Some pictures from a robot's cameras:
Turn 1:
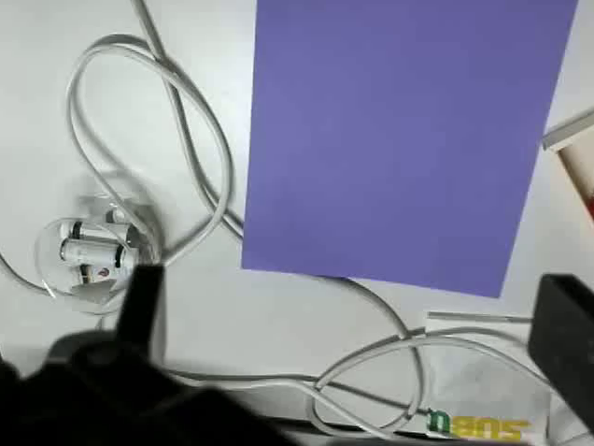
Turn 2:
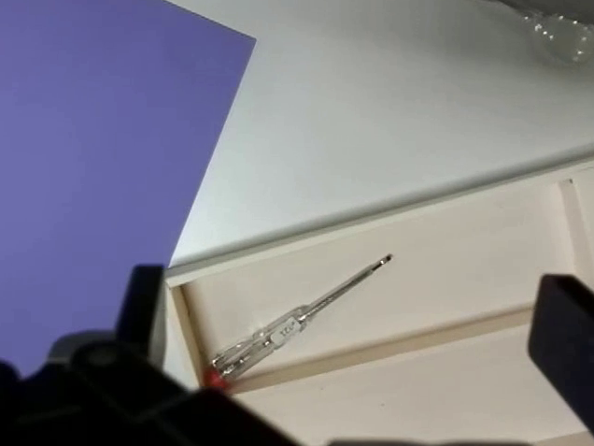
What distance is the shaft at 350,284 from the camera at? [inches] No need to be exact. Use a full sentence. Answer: The camera is separated from the shaft at 350,284 by 18 inches.
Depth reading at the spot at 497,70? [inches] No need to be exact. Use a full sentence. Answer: The spot at 497,70 has a depth from the camera of 17 inches.
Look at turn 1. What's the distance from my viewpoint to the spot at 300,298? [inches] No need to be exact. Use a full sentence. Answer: From where the picture was taken, the spot at 300,298 is about 29 inches away.
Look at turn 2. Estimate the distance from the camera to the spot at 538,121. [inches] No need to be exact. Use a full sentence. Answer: The picture puts the spot at 538,121 at a depth of 17 inches.
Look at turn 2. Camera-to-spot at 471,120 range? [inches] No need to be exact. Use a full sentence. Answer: The camera is separated from the spot at 471,120 by 17 inches.
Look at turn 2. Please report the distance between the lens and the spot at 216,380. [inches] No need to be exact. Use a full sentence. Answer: The camera is separated from the spot at 216,380 by 18 inches.
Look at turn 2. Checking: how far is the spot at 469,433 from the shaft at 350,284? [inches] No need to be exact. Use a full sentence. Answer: The vector from the spot at 469,433 to the shaft at 350,284 has a length of 5 inches.
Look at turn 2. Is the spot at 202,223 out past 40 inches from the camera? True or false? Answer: false
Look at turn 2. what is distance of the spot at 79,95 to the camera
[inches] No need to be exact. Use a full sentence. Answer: From the lens, the spot at 79,95 is about 16 inches away.
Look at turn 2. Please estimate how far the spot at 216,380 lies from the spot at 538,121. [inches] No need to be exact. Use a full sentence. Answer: The straight-line distance between the spot at 216,380 and the spot at 538,121 is 10 inches.
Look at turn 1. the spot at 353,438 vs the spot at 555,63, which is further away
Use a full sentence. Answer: Between the spot at 353,438 and the spot at 555,63, the object deeper in the scene is the spot at 353,438.
